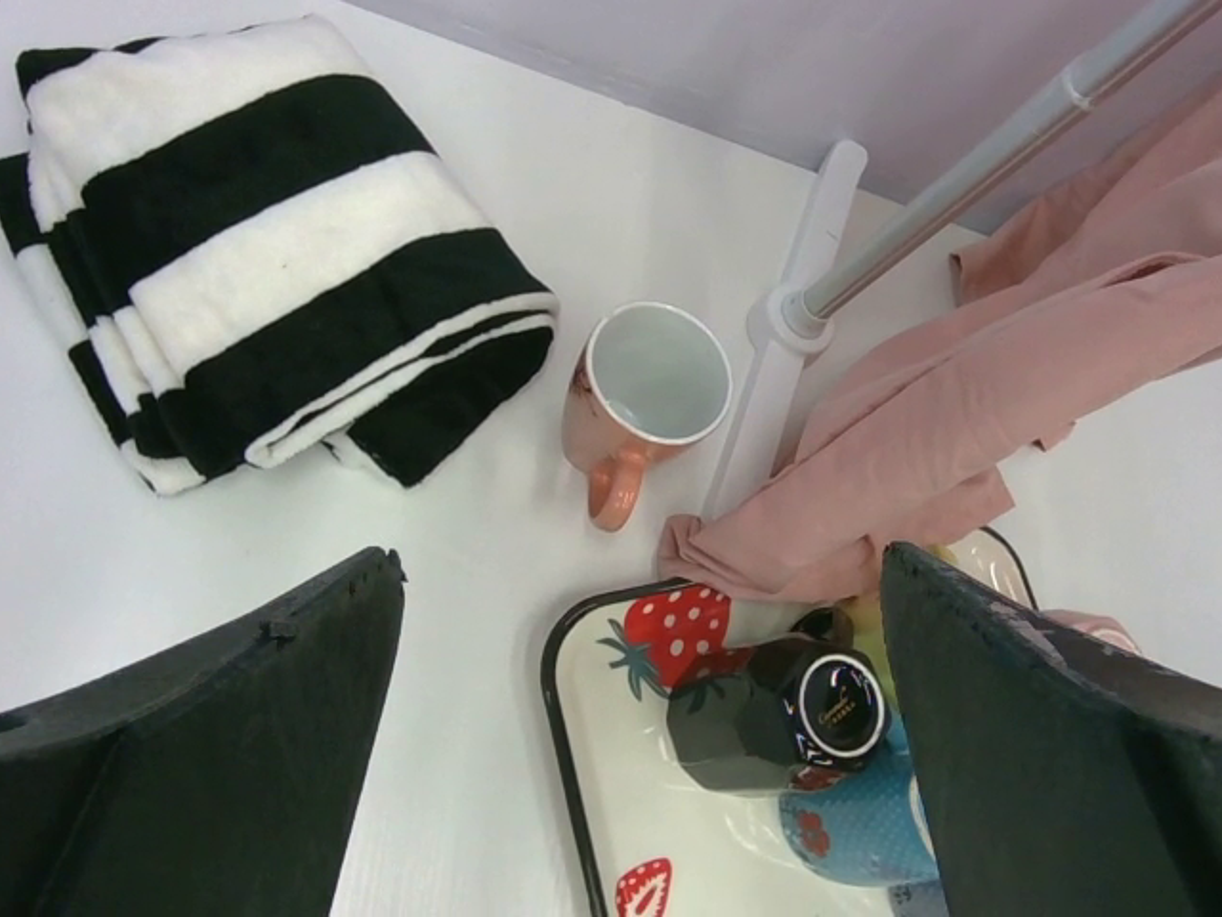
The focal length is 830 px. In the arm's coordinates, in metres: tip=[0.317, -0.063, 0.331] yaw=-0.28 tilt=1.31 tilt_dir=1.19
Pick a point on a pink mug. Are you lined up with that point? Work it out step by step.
Pink mug: pixel (650, 390)
Where the gripper would land if lowered vertically: (430, 728)
Offset right in the picture ≈ 0.104 m
Offset up in the picture ≈ 0.190 m
Picture right, in the arm's axes = (cos(yaw), sin(yaw)) = (cos(-0.28), sin(-0.28)) = (0.961, -0.276)
Picture up, in the arm's axes = (-sin(yaw), cos(yaw)) = (0.276, 0.961)
Move = offset right * picture right + offset up * picture up = 0.104 * (0.961, -0.276) + 0.190 * (0.276, 0.961) = (0.152, 0.154) m
Goal = tip + move = (0.317, -0.063) + (0.152, 0.154) = (0.469, 0.091) m
Distance to move = sqrt(0.152^2 + 0.154^2) = 0.216 m
Lined up (within 0.02 m)? 0.216 >= 0.02, so no
